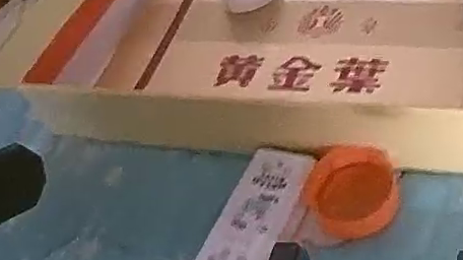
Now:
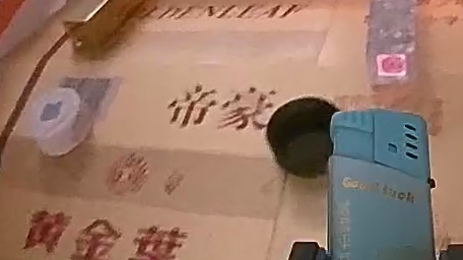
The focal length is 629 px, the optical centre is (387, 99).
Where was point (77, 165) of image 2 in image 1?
[267, 18]
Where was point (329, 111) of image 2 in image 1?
out of view
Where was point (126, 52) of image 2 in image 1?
out of view
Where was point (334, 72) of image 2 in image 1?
out of view
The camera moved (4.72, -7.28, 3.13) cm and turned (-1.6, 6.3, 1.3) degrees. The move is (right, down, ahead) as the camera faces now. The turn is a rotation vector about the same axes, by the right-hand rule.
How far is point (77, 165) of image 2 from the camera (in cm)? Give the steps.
Same point in image 1: (267, 18)
Lens distortion: too large to triangulate
Depth by eye ≈ 24.9 cm
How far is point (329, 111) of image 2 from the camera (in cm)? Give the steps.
Same point in image 1: out of view, so can't triangulate
Depth by eye ≈ 24.0 cm
